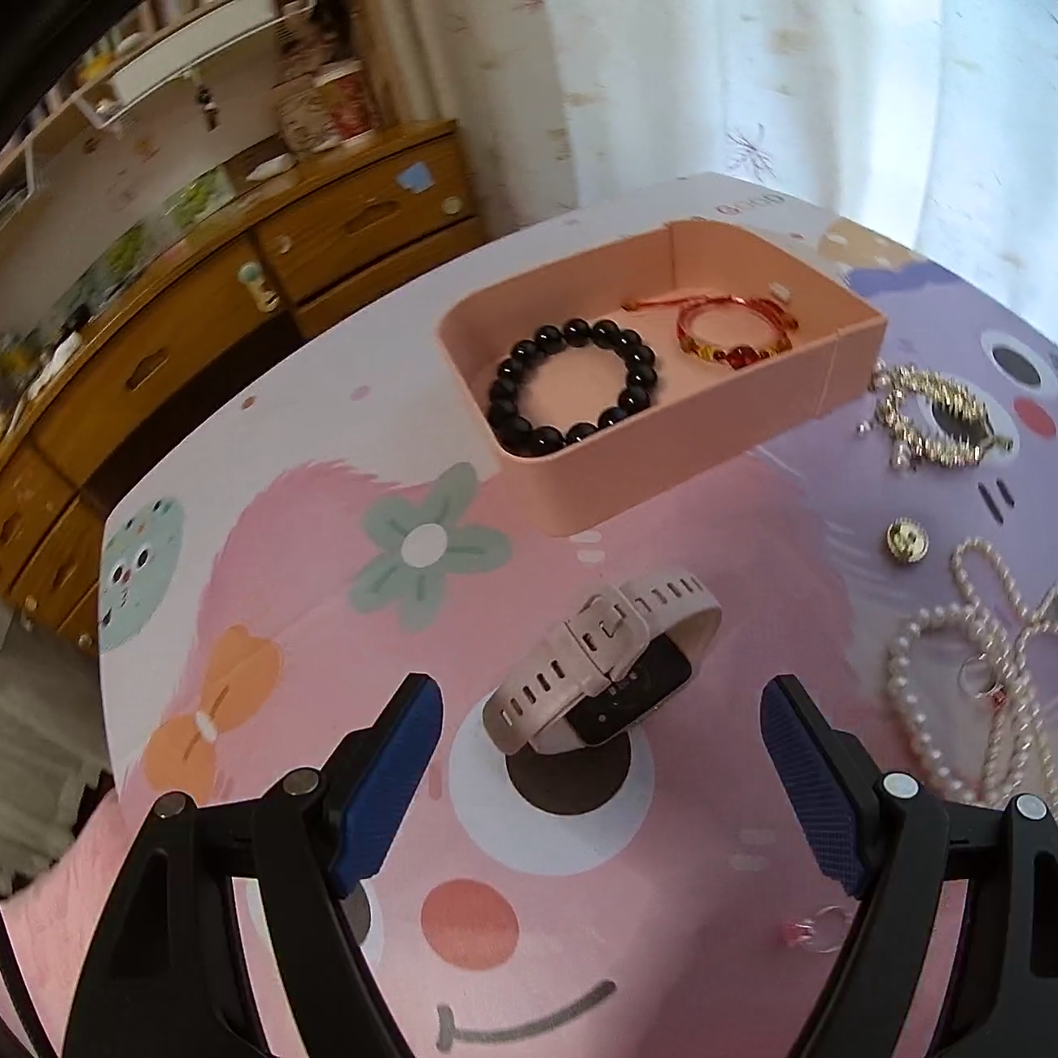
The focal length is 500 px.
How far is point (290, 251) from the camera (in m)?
0.53
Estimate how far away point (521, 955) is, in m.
0.12
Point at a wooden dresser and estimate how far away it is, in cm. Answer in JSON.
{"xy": [351, 225], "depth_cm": 56.6}
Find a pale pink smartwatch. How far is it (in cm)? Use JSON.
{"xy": [640, 637], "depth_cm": 11.3}
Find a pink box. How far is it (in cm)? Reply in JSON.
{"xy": [709, 413], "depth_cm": 17.5}
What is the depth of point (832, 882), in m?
0.12
